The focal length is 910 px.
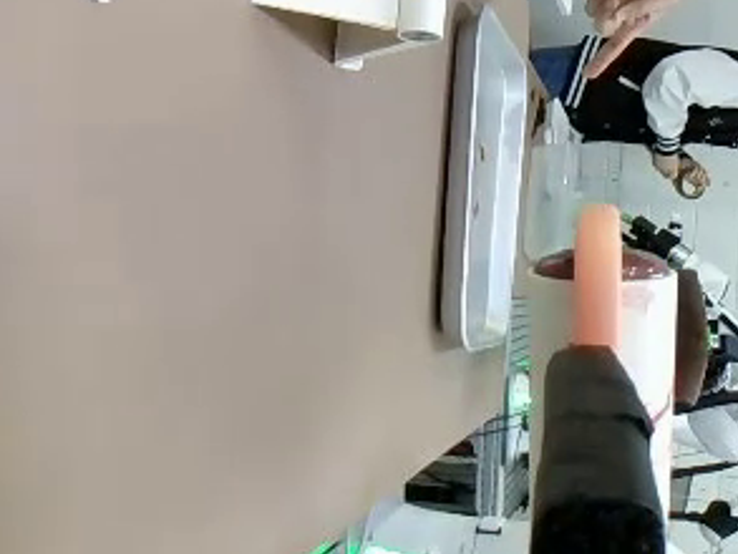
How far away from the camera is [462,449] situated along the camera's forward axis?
2327 mm

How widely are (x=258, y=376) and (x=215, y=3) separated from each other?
211 mm

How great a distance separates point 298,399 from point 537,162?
79.67 inches

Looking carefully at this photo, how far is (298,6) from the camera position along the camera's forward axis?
487 mm

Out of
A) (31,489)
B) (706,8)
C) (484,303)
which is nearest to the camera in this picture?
(31,489)

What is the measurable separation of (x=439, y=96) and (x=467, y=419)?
403 mm

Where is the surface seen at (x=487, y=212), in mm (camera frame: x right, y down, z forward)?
(141, -78, 1093)

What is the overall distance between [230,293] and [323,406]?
0.555 ft

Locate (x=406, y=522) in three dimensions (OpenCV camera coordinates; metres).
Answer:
(0.045, 0.315, 1.147)

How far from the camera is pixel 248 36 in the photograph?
481mm

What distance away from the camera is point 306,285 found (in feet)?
1.93

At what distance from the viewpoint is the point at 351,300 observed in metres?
0.67

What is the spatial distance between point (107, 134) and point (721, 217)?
3851 millimetres

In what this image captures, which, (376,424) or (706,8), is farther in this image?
(706,8)

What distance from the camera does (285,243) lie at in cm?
55.3

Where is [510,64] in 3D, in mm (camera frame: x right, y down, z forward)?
(168, -265, 1104)

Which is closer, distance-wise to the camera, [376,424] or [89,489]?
[89,489]

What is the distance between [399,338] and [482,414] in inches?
15.61

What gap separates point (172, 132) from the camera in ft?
1.37

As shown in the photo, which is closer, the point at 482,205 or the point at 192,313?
the point at 192,313

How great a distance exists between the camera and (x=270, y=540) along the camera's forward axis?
546 mm

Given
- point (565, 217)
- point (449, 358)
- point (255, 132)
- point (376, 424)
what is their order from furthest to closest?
point (565, 217) > point (449, 358) > point (376, 424) > point (255, 132)

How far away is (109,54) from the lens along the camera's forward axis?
36.4 centimetres
